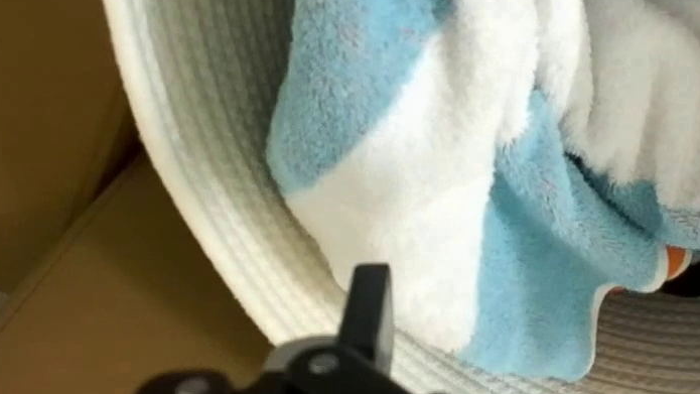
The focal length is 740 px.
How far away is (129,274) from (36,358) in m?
0.055

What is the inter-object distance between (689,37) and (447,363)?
0.615ft

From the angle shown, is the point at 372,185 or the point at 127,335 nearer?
the point at 372,185

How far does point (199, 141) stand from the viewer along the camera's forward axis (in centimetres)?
29.8

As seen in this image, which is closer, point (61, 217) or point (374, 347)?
point (374, 347)

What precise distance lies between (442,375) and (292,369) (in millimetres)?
254

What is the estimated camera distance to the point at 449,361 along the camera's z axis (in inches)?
14.15

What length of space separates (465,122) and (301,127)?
0.051 meters

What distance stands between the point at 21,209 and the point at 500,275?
0.921 ft

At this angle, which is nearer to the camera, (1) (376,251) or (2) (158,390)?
(2) (158,390)

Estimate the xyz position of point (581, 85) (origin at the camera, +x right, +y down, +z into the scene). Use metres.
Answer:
(0.091, -0.044, 0.283)

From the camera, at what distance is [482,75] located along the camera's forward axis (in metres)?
0.223

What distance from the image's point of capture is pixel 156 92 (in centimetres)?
27.5

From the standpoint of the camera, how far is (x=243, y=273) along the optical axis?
30.5 centimetres

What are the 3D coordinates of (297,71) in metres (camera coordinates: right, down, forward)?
(-0.015, -0.037, 0.223)

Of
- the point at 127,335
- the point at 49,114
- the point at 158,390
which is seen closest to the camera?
the point at 158,390

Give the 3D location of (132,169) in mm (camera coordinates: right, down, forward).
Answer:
(-116, -14, 424)

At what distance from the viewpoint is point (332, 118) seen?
22.4 cm

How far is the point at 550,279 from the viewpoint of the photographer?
336 mm

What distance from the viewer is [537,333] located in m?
0.329

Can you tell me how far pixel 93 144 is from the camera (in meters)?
0.412

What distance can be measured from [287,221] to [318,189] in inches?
3.46

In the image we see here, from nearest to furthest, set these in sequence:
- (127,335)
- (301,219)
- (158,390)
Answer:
(158,390) < (301,219) < (127,335)
